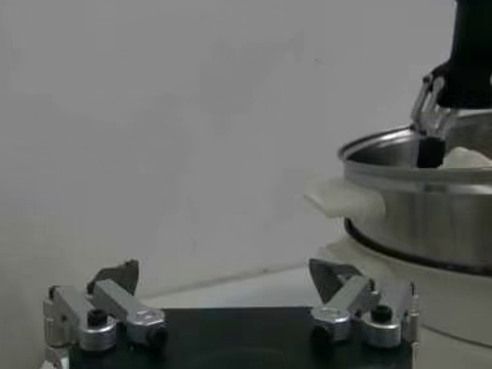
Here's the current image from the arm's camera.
What is the length of the white handle at (343, 200) at its widest or tallest, whichever is longer in cm? -> That's around 6.8 centimeters.
How far is the white handle at (343, 200) from me, looking through this camera in cm? -> It's 35.0 centimeters away.
